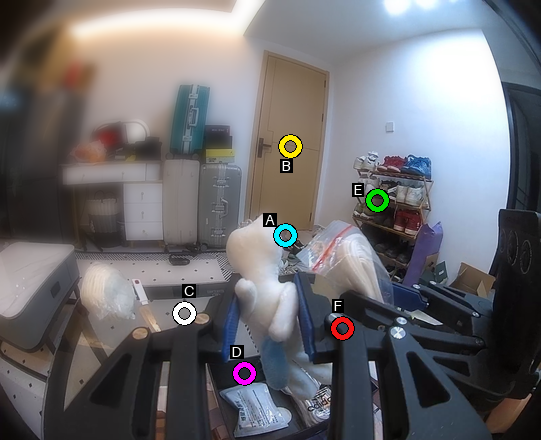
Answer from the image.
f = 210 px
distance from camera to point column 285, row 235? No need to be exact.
About 8 ft
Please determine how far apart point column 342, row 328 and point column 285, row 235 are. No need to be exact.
About 8 ft
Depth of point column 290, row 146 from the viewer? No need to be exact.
About 7 ft
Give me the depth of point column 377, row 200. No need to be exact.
About 5 ft
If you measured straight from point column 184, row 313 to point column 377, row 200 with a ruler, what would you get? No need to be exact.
About 6 ft
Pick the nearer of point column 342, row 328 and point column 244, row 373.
Point column 342, row 328
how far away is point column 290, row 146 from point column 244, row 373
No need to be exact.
About 8 ft
